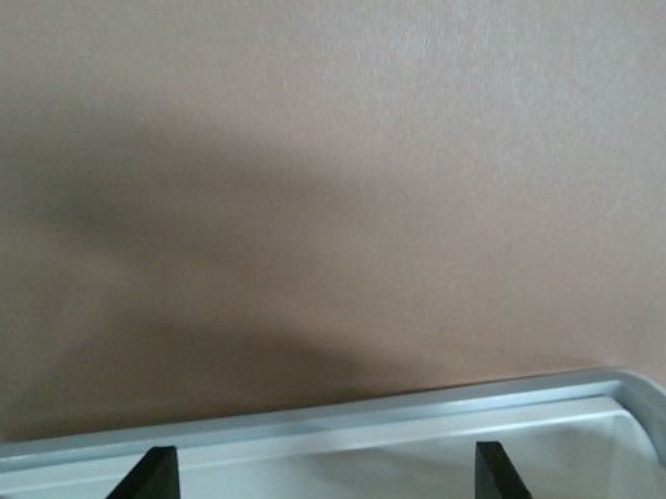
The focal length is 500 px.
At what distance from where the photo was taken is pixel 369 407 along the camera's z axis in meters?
0.199

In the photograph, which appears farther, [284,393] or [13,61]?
[284,393]

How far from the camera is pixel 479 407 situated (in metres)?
0.196

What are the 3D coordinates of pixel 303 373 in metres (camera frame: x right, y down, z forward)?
(-0.012, 0.051, 0.206)

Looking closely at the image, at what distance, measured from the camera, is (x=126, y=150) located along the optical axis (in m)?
0.180

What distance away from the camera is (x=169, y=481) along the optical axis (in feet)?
0.474

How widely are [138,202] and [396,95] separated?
0.327ft

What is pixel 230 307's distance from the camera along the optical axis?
0.646 ft

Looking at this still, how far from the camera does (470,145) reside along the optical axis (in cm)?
18.1

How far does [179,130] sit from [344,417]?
123mm

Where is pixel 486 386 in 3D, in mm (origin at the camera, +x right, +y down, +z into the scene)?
(64, 57, 204)

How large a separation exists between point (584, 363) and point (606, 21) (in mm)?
134

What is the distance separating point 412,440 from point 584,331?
8.6cm

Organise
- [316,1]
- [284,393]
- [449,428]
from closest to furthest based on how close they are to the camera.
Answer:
[316,1] → [449,428] → [284,393]

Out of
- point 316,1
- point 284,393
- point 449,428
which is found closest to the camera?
point 316,1

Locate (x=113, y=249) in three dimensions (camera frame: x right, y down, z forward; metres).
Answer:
(-0.081, 0.000, 0.190)

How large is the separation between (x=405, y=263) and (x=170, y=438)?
0.112m

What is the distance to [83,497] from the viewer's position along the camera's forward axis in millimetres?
192

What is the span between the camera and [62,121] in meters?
0.177

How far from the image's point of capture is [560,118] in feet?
0.585

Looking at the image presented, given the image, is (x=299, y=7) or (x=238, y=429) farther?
(x=238, y=429)

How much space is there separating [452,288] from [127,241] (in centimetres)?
12.4

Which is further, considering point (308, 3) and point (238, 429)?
point (238, 429)
